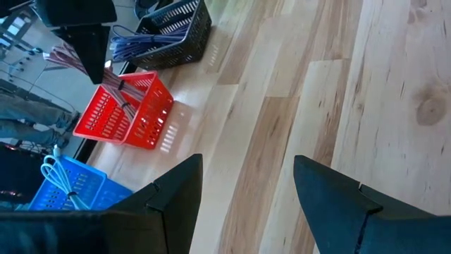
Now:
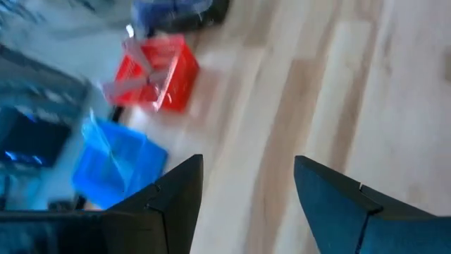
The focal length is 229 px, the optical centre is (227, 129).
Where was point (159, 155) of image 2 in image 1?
[122, 194]
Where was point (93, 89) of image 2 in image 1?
hidden
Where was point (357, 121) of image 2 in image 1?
[331, 163]
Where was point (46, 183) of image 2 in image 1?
hidden
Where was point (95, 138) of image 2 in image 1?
[54, 175]
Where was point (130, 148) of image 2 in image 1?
[94, 186]
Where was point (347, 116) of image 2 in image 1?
[319, 157]
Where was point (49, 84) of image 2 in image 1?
[38, 115]
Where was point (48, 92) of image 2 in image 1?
[35, 123]
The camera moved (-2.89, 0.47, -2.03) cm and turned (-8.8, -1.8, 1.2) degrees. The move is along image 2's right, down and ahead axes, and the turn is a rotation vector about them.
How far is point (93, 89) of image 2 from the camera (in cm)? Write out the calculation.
Same point in image 1: hidden, so can't triangulate
Depth ≈ 250.8 cm
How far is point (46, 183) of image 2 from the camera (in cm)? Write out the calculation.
Same point in image 1: hidden, so can't triangulate
Depth ≈ 234.5 cm
